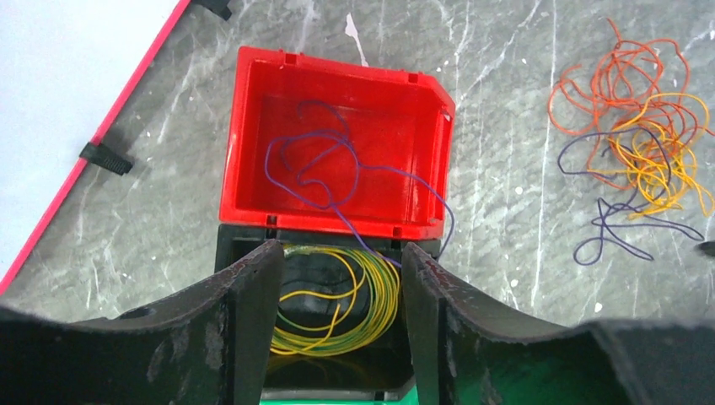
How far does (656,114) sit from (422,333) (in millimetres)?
452

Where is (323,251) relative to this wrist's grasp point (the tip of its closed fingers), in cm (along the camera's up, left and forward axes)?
(-2.4, 2.3, 17.4)

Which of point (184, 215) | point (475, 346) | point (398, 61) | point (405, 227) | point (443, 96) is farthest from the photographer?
point (398, 61)

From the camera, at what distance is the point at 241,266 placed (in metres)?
0.111

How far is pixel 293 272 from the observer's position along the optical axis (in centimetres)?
32.6

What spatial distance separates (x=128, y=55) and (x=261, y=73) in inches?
3.95

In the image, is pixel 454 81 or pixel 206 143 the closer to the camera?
pixel 206 143

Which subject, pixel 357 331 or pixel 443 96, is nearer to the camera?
pixel 443 96

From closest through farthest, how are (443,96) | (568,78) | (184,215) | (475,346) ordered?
(475,346), (443,96), (184,215), (568,78)

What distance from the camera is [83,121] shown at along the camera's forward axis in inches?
10.39

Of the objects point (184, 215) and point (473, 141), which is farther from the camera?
point (473, 141)

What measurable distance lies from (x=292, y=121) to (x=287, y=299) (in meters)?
0.159

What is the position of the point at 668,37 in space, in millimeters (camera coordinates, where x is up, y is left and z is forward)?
(185, -345, 399)

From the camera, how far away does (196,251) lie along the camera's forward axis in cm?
31.5

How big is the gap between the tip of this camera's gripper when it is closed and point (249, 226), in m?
0.118

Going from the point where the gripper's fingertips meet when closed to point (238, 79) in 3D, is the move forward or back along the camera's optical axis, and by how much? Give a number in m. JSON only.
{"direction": "forward", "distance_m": 0.095}

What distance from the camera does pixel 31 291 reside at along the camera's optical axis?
0.292m

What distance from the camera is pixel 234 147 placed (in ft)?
0.796

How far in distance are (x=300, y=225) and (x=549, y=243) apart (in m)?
0.273

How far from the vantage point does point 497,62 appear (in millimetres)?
362

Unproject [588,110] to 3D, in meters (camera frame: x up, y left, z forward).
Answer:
(0.098, -0.242, 0.375)

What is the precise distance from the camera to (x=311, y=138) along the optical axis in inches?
12.91

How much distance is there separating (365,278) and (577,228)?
0.235 m

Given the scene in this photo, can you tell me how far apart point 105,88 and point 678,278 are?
1.952 ft

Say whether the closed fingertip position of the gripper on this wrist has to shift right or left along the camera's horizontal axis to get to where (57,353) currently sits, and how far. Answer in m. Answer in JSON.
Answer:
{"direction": "left", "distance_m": 0.028}

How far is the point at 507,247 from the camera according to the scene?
0.369 metres

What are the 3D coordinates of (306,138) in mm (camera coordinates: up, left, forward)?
(59, 45, 327)
